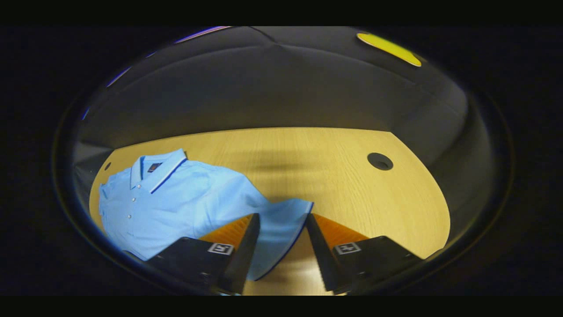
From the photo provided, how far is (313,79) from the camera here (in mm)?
178

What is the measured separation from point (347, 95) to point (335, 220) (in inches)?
10.43

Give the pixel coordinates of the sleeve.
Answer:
(281,220)

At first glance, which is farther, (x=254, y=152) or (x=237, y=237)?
(x=254, y=152)

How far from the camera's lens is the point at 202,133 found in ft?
1.00

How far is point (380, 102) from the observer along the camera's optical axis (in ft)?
0.66

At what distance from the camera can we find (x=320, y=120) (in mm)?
291

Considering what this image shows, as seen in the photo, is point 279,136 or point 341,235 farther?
point 279,136

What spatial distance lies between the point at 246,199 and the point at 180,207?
11.1 cm

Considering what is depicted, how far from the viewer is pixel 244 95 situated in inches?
8.38

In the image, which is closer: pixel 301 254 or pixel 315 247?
pixel 315 247

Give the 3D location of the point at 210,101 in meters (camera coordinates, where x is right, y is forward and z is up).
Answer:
(-0.147, 0.208, 0.160)

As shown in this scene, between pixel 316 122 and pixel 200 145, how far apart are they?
285mm

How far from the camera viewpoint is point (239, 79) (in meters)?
0.17

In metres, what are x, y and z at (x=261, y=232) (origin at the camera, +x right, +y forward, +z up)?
(-0.023, 0.134, -0.081)

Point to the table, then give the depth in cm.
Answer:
[352, 185], 18.3 cm

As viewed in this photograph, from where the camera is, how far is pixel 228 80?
0.17 m

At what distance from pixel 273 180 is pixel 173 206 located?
174 mm

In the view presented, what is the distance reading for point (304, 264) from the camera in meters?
0.11
